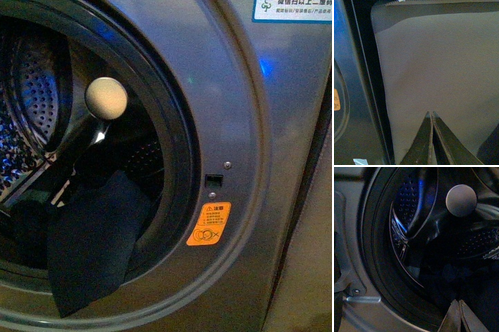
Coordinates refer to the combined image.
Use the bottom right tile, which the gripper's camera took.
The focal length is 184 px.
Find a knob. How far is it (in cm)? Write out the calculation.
Pixel: (461, 200)
Endpoints: (446, 207), (475, 193)
Apparent span = √((475 - 446)² + (207 - 193)²) = 32 px
Real span ≈ 10.7 cm
Distance from the camera = focal length · real span / apparent span = 184 · 10.7 / 32 = 61.5 cm
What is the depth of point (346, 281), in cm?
25.9
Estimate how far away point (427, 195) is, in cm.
62.4
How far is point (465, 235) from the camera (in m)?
0.711
